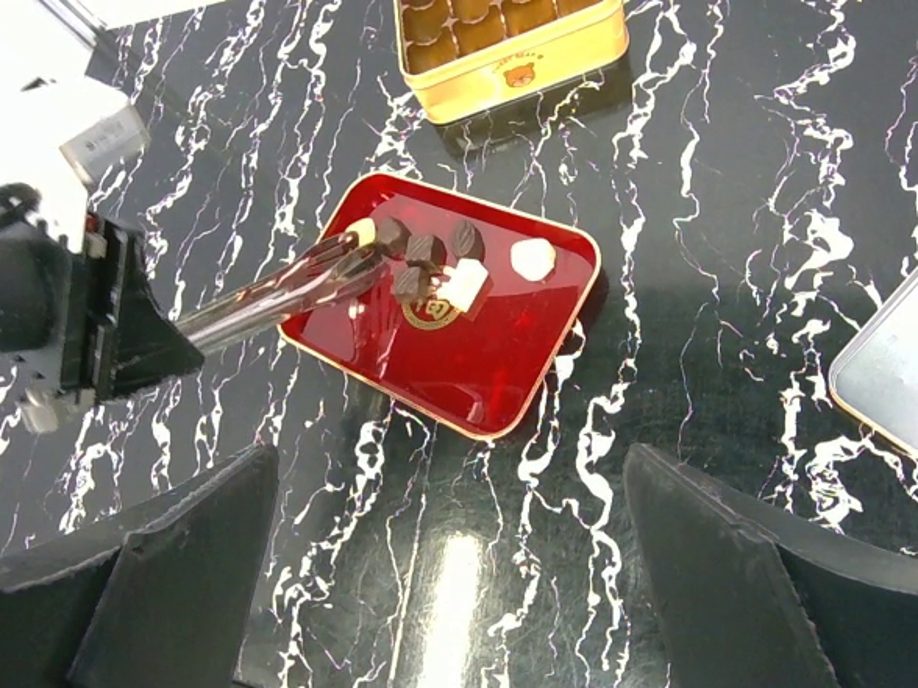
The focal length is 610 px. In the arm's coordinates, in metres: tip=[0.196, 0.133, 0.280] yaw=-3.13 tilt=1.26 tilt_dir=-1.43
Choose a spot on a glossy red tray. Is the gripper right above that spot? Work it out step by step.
Glossy red tray: pixel (472, 370)
Spot straight below the gripper: (615, 551)
Gap right in the picture ≈ -0.090 m
Gap up in the picture ≈ 0.134 m
Picture right, in the arm's axes = (cos(yaw), sin(yaw)) = (cos(-3.13), sin(-3.13)) = (-1.000, -0.012)
Picture up, in the arm's axes = (-sin(yaw), cos(yaw)) = (0.012, -1.000)
Move = gap right × picture right + gap up × picture up = -0.090 × (-1.000, -0.012) + 0.134 × (0.012, -1.000) = (0.092, -0.133) m
Target = tip + move = (0.196, 0.133) + (0.092, -0.133) = (0.288, 0.000) m
Distance to move = √(0.092² + (-0.133)²) = 0.162 m
Lined up (within 0.02 m)? 0.162 ≥ 0.02, so no
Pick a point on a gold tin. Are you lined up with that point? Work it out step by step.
Gold tin: pixel (586, 39)
Spot straight below the gripper: (615, 551)
Gap right in the picture ≈ 0.022 m (measured in the arm's xy plane; from this camera angle, the point appears left of the landing spot)
Gap up in the picture ≈ 0.382 m
Picture right, in the arm's axes = (cos(yaw), sin(yaw)) = (cos(-3.13), sin(-3.13)) = (-1.000, -0.012)
Picture up, in the arm's axes = (-sin(yaw), cos(yaw)) = (0.012, -1.000)
Move = gap right × picture right + gap up × picture up = 0.022 × (-1.000, -0.012) + 0.382 × (0.012, -1.000) = (-0.017, -0.382) m
Target = tip + move = (0.196, 0.133) + (-0.017, -0.382) = (0.179, -0.249) m
Distance to move = √((-0.017)² + (-0.382)²) = 0.382 m
Lined up (within 0.02 m)? 0.382 ≥ 0.02, so no
